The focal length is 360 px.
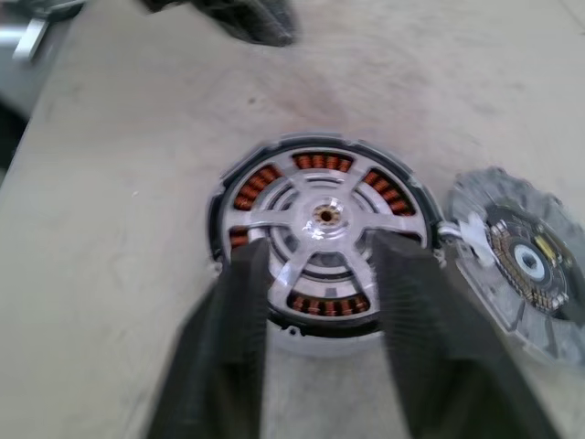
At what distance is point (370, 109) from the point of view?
20.1 centimetres

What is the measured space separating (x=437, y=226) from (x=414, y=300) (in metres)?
0.071

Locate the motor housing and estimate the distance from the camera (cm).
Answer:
[287,274], 12.1 cm

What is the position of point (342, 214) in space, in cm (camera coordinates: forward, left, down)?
(13.3, -2.0, -0.2)

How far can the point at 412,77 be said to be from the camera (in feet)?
0.716

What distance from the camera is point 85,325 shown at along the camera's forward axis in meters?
0.131

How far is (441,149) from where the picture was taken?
0.190 metres

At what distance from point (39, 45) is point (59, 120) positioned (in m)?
0.066

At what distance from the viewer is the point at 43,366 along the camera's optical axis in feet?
0.403

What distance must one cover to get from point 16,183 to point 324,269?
0.471 feet

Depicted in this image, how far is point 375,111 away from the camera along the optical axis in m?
0.201

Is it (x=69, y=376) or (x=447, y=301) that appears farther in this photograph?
(x=69, y=376)

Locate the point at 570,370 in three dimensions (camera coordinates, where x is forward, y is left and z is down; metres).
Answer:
(0.135, -0.107, 0.058)

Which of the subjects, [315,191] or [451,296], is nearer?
[451,296]

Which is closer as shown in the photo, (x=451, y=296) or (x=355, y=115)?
(x=451, y=296)

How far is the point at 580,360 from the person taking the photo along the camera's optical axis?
0.393 feet

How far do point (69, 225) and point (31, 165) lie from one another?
0.041 meters

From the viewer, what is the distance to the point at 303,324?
113 mm
